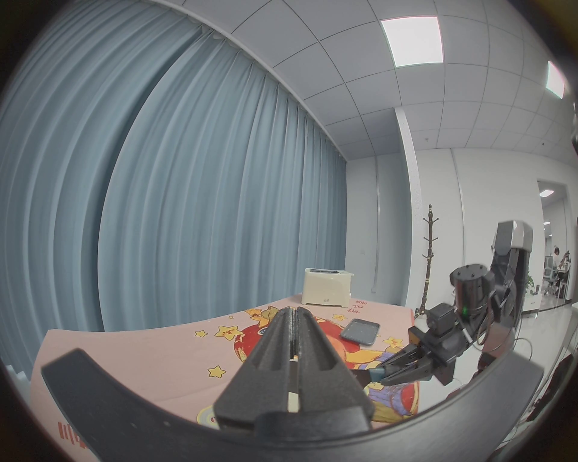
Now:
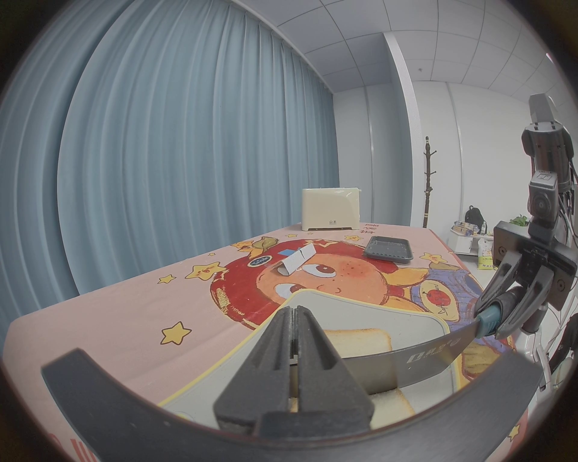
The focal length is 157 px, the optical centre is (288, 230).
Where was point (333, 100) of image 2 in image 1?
[346, 167]
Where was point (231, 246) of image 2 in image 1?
[245, 312]
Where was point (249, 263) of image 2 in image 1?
[259, 331]
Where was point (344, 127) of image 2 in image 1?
[354, 193]
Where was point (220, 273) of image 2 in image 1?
[239, 336]
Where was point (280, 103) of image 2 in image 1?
[298, 174]
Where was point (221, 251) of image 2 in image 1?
[238, 315]
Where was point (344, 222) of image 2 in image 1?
[335, 301]
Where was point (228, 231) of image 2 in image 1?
[238, 286]
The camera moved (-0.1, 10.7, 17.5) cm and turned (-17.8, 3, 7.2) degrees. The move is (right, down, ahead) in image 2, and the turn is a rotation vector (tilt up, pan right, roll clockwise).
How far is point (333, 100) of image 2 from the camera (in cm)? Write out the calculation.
Match in image 1: (346, 167)
Lens distortion: too large to triangulate
Estimated depth ≈ 235.1 cm
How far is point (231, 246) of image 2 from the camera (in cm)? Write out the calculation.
Match in image 1: (245, 312)
Lens distortion: too large to triangulate
Estimated depth ≈ 44.1 cm
